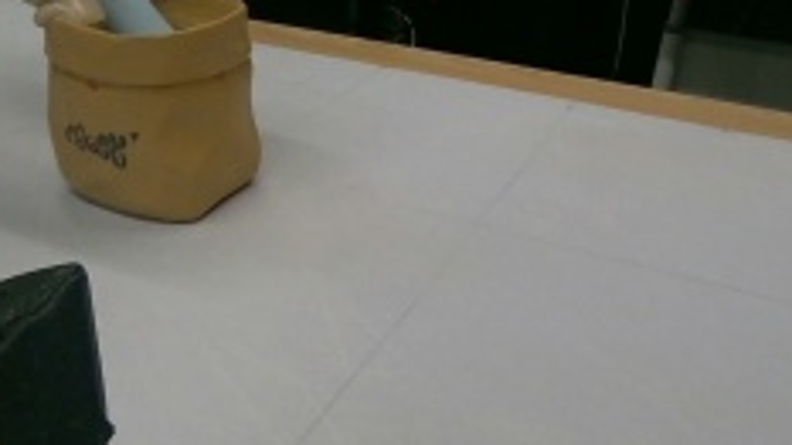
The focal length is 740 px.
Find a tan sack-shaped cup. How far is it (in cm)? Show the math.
Location: (154, 123)
Opposite edges: (48, 115), (248, 95)
Span in the image = sqrt((248 - 48)**2 + (115 - 95)**2) = 201 px
Actual span ~ 7.8 cm
Distance from the camera = focal length * actual span / span in the image = 740 * 7.8 / 201 = 28.7 cm
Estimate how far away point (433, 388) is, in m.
0.221
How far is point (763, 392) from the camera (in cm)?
22.0
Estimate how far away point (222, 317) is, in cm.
24.8
